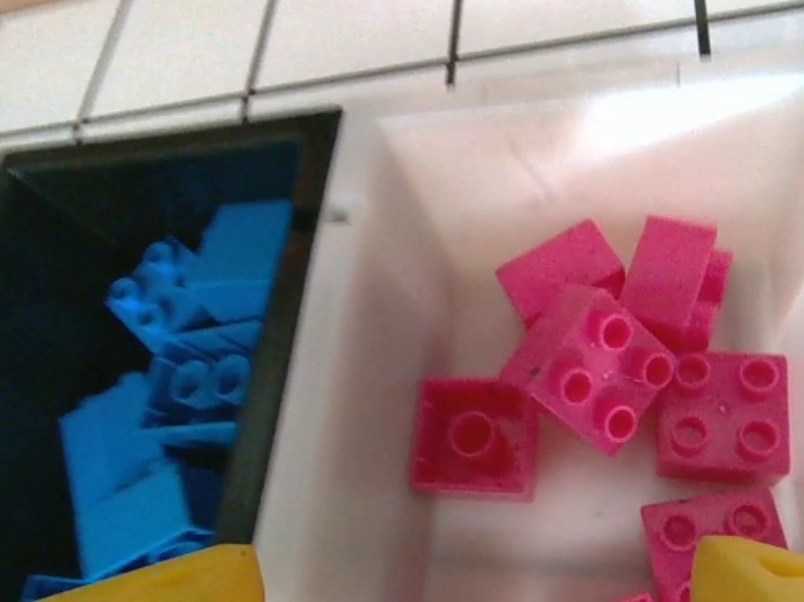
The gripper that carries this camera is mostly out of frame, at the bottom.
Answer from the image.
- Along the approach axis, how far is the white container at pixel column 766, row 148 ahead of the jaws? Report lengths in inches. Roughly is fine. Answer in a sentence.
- Along the tool axis, the white container at pixel column 766, row 148 sits beyond the tool tip by 3 in.
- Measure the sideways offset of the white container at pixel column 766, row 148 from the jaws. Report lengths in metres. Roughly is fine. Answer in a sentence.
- To line the gripper up with the white container at pixel column 766, row 148, it needs to move 0.07 m right.
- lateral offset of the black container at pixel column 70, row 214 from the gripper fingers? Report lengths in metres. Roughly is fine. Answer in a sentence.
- To line the gripper up with the black container at pixel column 70, row 214, it needs to move 0.13 m left.
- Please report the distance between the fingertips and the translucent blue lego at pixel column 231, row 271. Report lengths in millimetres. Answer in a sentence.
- From the fingertips, the distance to the translucent blue lego at pixel column 231, row 271 comes to 121 mm.
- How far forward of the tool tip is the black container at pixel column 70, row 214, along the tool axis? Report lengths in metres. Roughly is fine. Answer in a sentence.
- In the gripper's forward direction, the gap from the tips to the black container at pixel column 70, row 214 measures 0.13 m.
